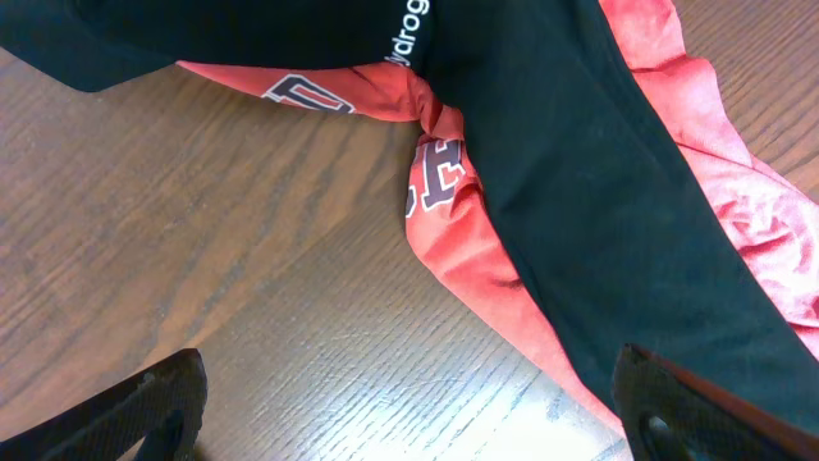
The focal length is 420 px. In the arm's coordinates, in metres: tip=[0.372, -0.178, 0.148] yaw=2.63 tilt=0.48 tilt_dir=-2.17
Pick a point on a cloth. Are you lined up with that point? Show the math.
Cloth: at (765, 213)
Where the gripper would land: (395, 300)
Gap right in the image ≈ 0.224 m
Gap up in the image ≈ 0.054 m
Image right, in the arm's axes = (cos(yaw), sin(yaw)) = (cos(2.63), sin(2.63)) = (-0.872, 0.490)
Image up, in the arm's axes = (-sin(yaw), cos(yaw)) = (-0.490, -0.872)
Move = gap right * image right + gap up * image up = 0.224 * (-0.872, 0.490) + 0.054 * (-0.490, -0.872) = (-0.222, 0.063) m
Target = tip + move = (0.372, -0.178) + (-0.222, 0.063) = (0.150, -0.115) m
Length of the move = sqrt((-0.222)^2 + 0.063^2) = 0.231 m
Lined up (within 0.02 m)? 0.231 >= 0.02, so no
